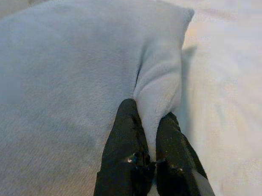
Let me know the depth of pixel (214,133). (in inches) Roughly 8.4in from the viewpoint.
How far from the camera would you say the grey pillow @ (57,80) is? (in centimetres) It's about 10.3cm away.
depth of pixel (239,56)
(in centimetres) I'd say 29.5cm.
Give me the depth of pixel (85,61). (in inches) About 4.5in from the camera.
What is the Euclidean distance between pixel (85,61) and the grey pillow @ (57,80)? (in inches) Best guess: 0.9in.
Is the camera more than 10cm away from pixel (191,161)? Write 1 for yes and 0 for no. 0
